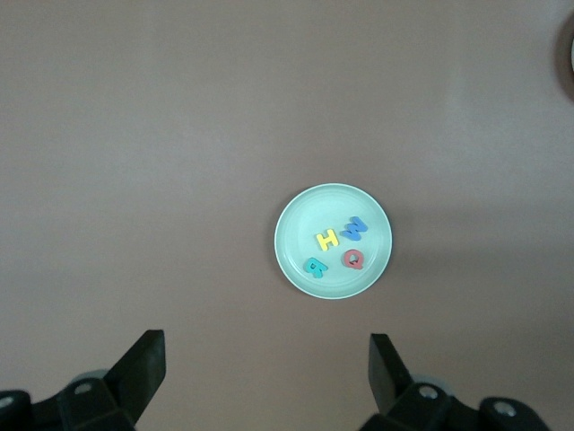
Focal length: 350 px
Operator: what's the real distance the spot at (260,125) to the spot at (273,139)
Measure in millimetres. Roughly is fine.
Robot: roughly 32 millimetres
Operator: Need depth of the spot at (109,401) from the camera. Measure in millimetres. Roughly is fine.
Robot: roughly 102 millimetres
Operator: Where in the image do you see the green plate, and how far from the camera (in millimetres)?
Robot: (297,256), 615 millimetres
